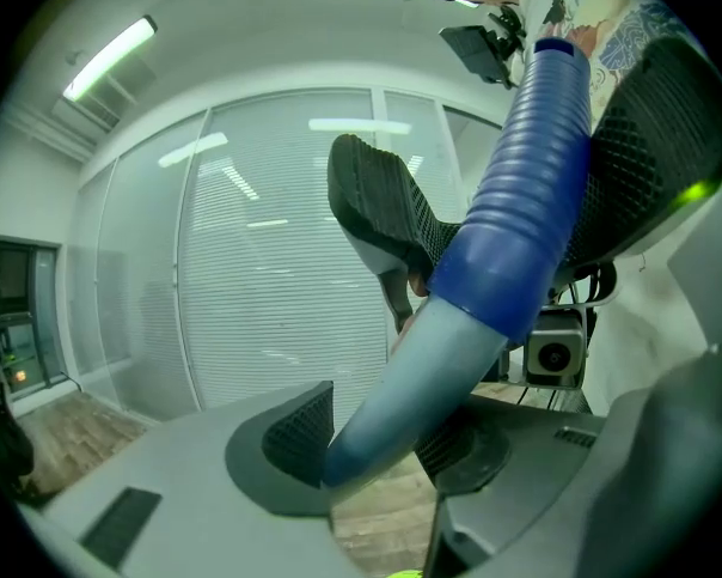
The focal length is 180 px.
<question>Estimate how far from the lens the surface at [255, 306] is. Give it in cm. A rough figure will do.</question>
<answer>89 centimeters from the camera.</answer>
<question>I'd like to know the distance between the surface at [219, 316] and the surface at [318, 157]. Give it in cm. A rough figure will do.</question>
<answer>Roughly 108 centimeters.</answer>
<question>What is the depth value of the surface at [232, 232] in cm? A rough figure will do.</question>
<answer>The depth is 87 centimeters.</answer>
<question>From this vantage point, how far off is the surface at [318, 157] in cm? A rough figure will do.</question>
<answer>The depth is 91 centimeters.</answer>
